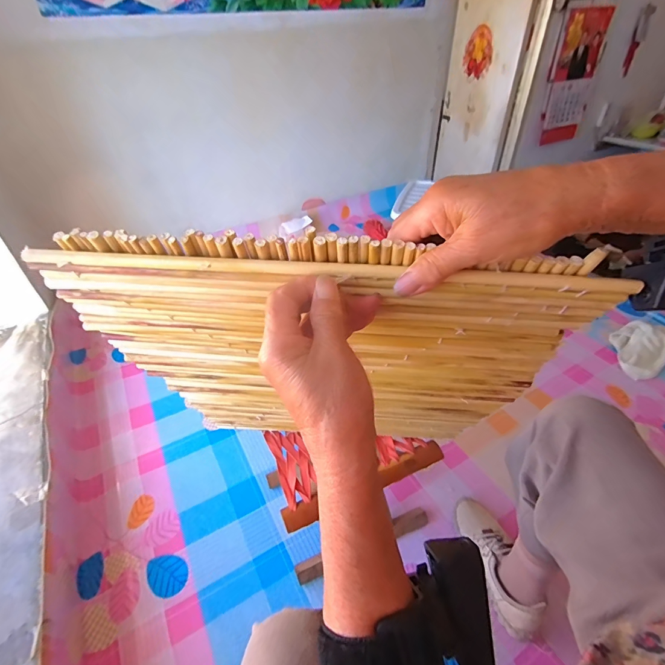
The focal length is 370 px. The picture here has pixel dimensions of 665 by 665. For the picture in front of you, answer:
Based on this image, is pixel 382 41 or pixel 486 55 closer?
pixel 382 41

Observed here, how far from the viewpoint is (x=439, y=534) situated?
2.505ft

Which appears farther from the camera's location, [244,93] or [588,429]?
[244,93]

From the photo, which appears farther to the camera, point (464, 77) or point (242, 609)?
point (464, 77)

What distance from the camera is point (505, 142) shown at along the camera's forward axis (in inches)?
83.95

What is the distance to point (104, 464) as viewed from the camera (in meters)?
0.890

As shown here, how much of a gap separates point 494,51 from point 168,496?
2.455 meters

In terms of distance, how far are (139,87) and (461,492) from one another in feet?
5.178

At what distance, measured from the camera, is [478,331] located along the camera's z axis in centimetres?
29.5

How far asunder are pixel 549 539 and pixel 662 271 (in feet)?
1.320

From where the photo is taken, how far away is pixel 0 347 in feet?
3.389

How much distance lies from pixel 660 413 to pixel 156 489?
4.078ft

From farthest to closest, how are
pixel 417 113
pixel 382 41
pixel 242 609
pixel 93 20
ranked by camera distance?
pixel 417 113 → pixel 382 41 → pixel 93 20 → pixel 242 609

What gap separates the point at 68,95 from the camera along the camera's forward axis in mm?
1152

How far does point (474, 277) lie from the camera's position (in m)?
0.243

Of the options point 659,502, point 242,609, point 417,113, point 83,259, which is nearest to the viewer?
point 83,259

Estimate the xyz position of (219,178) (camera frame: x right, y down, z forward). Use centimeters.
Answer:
(-47.8, -65.1, 156.2)

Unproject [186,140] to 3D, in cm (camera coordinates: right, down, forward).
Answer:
(-56.7, -74.2, 143.2)

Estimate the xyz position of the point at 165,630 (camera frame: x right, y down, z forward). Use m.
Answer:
(-0.294, 0.525, 0.652)

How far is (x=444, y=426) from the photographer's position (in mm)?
572

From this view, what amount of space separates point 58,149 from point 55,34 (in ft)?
1.015

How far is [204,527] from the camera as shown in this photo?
2.558ft

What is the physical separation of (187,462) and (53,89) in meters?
1.184
